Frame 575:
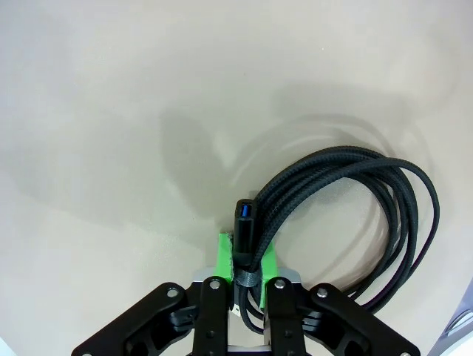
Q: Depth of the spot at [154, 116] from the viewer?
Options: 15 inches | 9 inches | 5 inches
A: 5 inches
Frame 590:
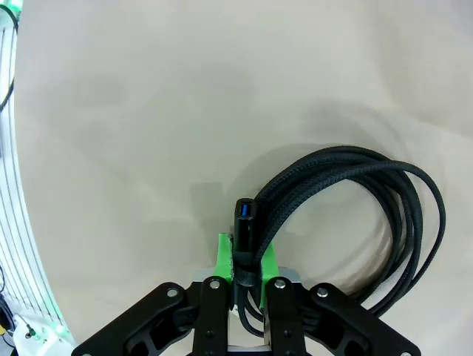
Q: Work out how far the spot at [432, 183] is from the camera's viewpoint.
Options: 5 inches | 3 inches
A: 5 inches
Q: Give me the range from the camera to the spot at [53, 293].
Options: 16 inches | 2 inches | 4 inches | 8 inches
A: 8 inches
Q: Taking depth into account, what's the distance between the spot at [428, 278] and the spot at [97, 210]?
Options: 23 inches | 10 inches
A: 10 inches
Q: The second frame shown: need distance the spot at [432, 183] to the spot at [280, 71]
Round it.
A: 4 inches
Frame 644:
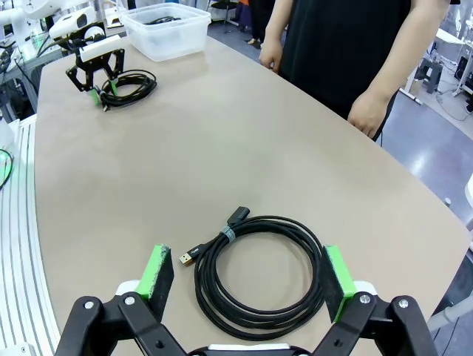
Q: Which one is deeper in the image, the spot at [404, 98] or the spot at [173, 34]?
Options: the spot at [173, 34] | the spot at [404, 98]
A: the spot at [404, 98]
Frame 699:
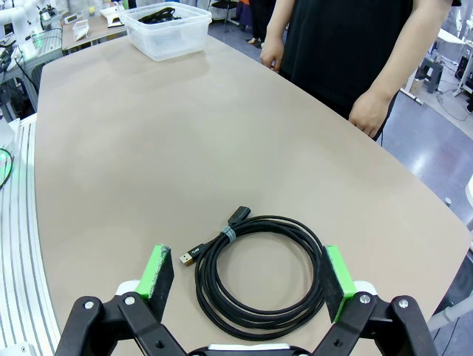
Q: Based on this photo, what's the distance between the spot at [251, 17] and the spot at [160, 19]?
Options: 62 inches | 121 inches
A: 121 inches
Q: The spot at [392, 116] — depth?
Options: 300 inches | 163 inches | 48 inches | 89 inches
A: 89 inches
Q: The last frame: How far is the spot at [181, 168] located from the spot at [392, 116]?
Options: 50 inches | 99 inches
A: 99 inches
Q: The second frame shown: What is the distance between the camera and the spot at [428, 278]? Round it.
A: 7 inches
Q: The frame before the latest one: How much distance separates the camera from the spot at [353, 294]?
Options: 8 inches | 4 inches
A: 4 inches
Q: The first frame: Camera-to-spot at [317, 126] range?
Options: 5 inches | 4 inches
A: 5 inches
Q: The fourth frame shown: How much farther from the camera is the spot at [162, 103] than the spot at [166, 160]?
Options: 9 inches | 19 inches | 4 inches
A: 4 inches
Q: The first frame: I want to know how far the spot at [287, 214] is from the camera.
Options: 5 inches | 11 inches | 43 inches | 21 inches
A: 5 inches
